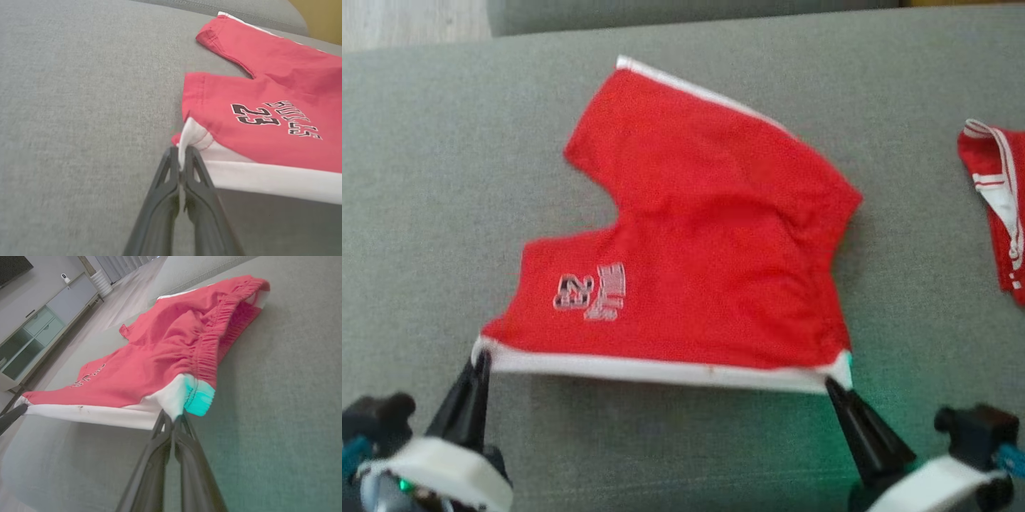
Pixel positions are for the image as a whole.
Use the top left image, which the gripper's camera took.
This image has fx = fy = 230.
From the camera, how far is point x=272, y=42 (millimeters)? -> Its depth is about 293mm.
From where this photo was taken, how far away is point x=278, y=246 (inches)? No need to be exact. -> I'd say 6in.
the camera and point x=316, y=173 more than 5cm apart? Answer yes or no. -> yes
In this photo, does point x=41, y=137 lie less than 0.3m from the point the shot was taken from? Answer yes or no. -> yes
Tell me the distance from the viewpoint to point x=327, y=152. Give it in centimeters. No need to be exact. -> Roughly 15cm.
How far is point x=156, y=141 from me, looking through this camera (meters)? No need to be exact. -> Point x=156, y=141 sits about 0.18m away.
